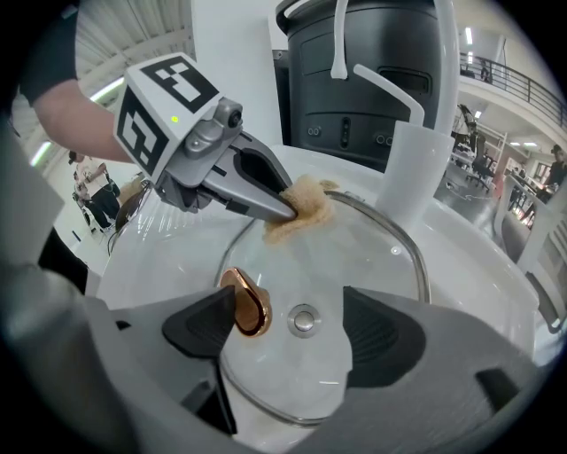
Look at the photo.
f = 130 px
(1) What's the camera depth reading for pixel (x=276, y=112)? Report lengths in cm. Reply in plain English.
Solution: Looks like 40.3 centimeters.
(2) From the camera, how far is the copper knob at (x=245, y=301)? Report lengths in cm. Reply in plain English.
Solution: Approximately 9.5 centimeters.
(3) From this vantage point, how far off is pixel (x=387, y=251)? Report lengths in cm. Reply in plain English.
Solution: It's roughly 12.0 centimeters from the lens.
